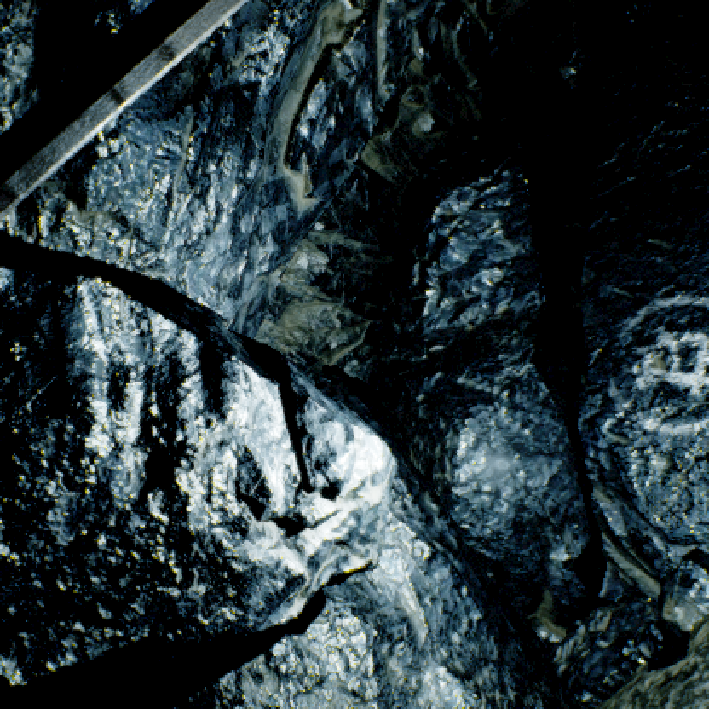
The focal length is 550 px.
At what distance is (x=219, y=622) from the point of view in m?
3.39

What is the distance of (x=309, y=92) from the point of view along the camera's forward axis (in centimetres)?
518

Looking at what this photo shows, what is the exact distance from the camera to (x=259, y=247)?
5355 millimetres

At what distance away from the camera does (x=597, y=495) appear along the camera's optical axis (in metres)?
8.07

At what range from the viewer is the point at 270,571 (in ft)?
12.4

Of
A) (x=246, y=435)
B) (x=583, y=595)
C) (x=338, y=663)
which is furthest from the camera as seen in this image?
(x=583, y=595)

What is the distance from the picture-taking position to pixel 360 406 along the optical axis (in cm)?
818

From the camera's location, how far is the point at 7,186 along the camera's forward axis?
1.84 m

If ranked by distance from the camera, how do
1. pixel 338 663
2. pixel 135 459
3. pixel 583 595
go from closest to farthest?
pixel 135 459 → pixel 338 663 → pixel 583 595

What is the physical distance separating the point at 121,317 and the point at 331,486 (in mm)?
2147

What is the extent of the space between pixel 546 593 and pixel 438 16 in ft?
24.2

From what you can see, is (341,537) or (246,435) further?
(341,537)

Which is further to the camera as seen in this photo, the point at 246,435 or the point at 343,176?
the point at 343,176

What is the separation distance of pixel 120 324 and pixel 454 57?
612 centimetres

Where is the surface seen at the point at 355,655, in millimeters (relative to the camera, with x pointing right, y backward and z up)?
(-21, -5913, -3269)

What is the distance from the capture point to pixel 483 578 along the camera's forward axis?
7468 mm

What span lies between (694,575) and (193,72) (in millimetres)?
7271

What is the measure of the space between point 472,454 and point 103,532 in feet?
19.4

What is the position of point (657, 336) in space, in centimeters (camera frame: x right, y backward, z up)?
(392, -774, 22)

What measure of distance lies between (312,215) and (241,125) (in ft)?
5.99

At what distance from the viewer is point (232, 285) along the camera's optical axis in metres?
5.12

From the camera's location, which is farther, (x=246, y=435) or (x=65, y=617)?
(x=246, y=435)

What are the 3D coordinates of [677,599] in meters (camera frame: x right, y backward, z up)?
(3.61, -6.66, -2.79)
